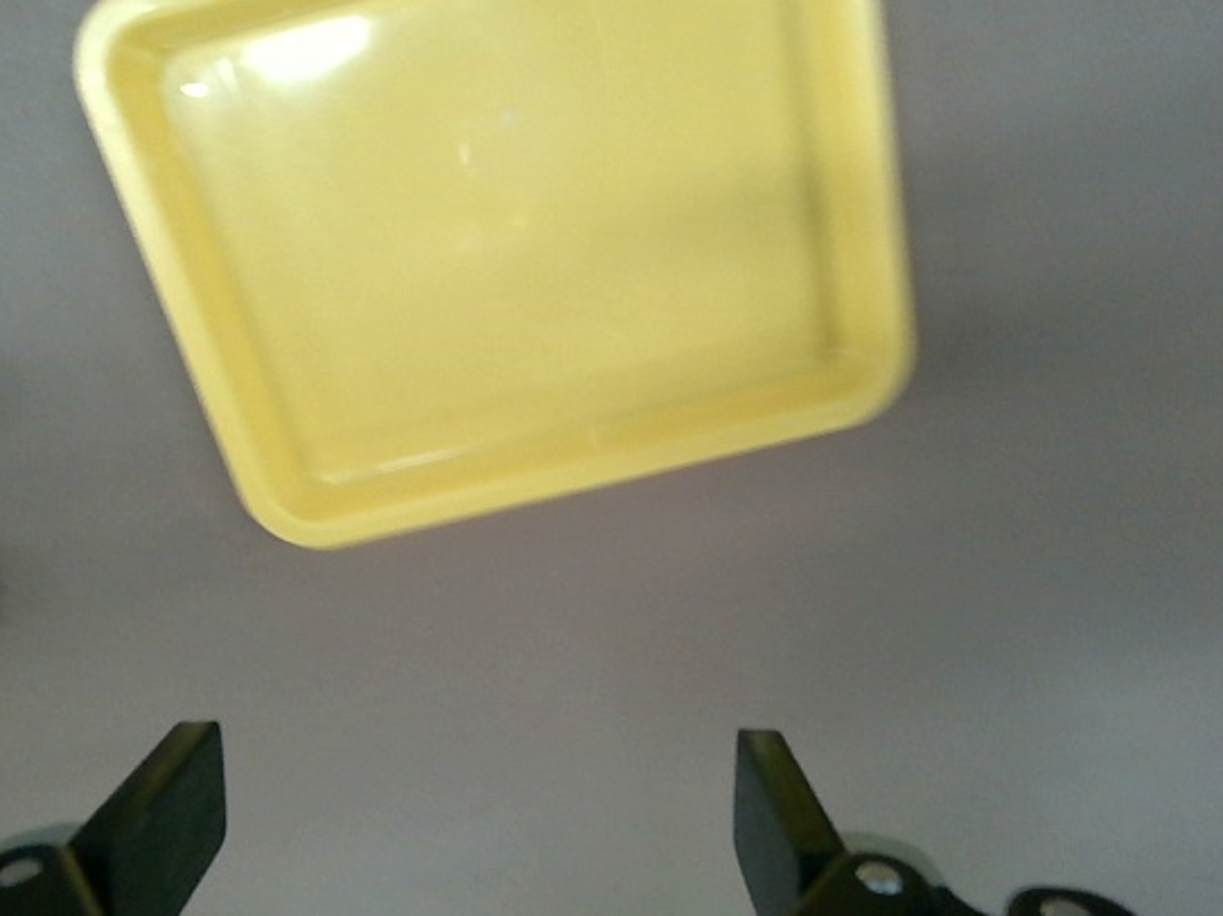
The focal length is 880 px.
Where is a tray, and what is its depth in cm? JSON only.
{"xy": [506, 177], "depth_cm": 41.3}
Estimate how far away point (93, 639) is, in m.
0.495
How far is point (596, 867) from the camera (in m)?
0.565
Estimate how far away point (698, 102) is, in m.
0.404
